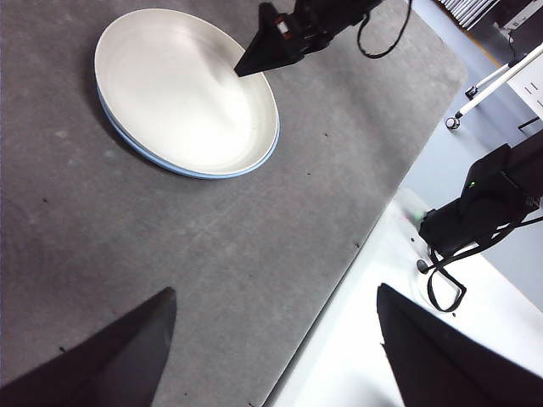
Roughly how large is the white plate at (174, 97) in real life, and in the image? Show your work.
True size: about 20.9 cm
Edge pixels: (112, 22), (256, 166)
Size in the image = sqrt((256 - 112)^2 + (166 - 22)^2) = 204 px
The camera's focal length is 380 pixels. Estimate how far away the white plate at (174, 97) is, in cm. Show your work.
Depth = focal length * true size / size in the image = 380 * 20.9 / 204 = 38.9 cm
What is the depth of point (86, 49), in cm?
40.6
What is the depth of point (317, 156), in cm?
50.3
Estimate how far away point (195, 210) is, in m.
0.384
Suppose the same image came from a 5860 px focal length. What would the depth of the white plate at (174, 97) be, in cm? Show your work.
Depth = focal length * true size / size in the image = 5860 * 20.9 / 204 = 600.4 cm
